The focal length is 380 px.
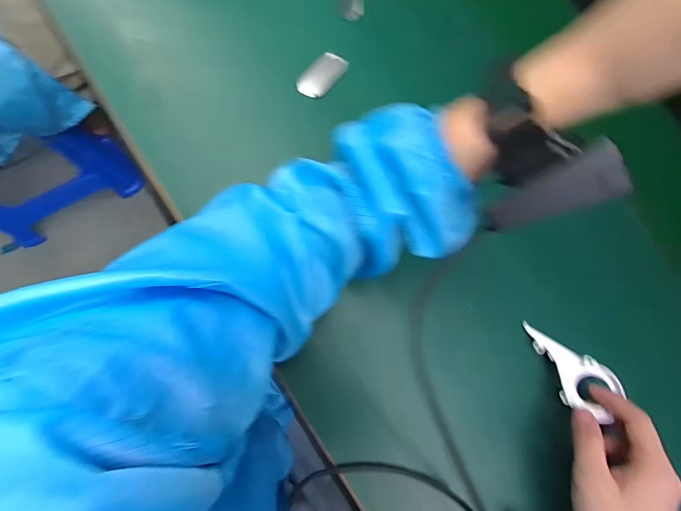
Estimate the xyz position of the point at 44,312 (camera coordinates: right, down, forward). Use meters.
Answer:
(-0.132, 0.025, 0.170)

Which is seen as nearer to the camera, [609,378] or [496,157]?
[496,157]

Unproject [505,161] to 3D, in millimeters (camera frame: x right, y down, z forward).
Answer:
(91, -52, 210)

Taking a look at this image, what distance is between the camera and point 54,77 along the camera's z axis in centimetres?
68.0

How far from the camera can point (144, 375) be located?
0.154 meters

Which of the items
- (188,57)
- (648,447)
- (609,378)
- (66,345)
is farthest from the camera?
(188,57)

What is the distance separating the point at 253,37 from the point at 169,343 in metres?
0.488

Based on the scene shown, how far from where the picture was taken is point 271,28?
51.5cm

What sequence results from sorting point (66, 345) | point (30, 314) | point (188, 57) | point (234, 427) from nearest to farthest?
point (66, 345)
point (30, 314)
point (234, 427)
point (188, 57)

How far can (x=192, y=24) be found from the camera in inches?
19.44

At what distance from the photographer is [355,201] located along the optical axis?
0.244m

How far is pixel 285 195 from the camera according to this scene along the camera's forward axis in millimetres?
267

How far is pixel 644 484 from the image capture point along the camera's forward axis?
271 mm

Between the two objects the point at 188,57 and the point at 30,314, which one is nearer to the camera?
the point at 30,314

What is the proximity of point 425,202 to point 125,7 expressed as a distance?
0.467m

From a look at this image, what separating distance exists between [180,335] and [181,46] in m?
0.473

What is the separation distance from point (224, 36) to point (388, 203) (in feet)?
1.402

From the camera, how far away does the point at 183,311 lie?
0.609ft

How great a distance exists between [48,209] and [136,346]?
115.4 cm

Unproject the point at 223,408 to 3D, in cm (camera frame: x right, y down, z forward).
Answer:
(-5.7, 7.5, 18.6)

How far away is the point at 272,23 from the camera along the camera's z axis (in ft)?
1.676

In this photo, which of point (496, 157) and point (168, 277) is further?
point (496, 157)

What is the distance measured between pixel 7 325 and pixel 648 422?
0.407m
